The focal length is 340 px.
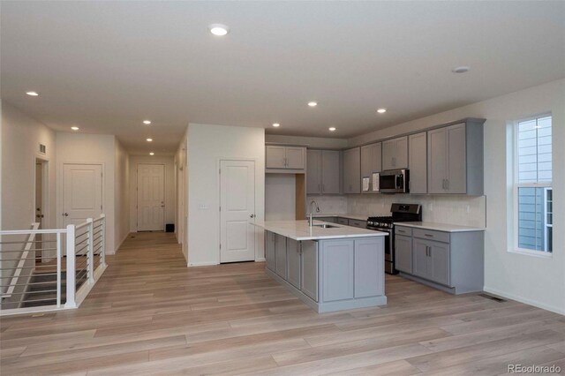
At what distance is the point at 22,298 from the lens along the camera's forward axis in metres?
5.00

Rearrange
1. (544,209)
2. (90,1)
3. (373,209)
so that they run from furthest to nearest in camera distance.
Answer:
(373,209)
(544,209)
(90,1)

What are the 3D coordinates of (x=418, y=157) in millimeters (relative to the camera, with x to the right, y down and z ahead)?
(2213, -494, 5531)

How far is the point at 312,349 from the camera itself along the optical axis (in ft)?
9.67

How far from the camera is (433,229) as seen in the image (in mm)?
4773

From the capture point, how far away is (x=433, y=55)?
3.14 m

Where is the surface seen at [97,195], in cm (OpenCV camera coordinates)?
(-402, 16, 741)

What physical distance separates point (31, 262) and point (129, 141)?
3563 millimetres

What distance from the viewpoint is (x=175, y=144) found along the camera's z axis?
29.3ft

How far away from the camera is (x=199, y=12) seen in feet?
7.80

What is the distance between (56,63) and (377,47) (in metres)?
3.04

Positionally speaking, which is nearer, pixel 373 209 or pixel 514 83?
pixel 514 83

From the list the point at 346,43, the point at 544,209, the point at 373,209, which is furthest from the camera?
the point at 373,209

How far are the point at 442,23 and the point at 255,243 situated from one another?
16.7 ft

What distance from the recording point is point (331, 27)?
2592mm

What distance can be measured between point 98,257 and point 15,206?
7.38 ft

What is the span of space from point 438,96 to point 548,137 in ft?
4.40

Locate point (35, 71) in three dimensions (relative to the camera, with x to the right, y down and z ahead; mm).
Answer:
(-2563, -1206, 3541)

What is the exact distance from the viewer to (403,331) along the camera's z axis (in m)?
3.33

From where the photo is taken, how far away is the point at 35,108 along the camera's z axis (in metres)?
5.09

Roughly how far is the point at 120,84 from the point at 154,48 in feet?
4.08

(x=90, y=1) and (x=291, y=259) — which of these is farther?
(x=291, y=259)

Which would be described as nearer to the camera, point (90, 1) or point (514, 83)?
point (90, 1)
